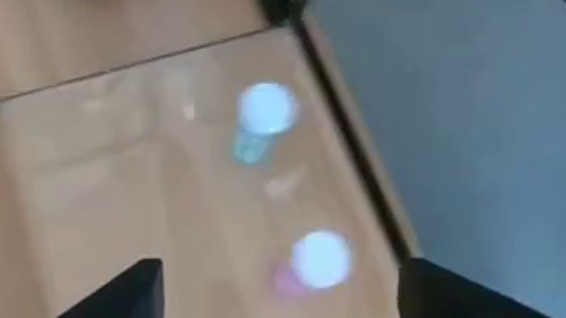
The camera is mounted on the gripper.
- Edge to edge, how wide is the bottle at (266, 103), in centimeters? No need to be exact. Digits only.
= 3
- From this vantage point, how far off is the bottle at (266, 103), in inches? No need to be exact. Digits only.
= 11
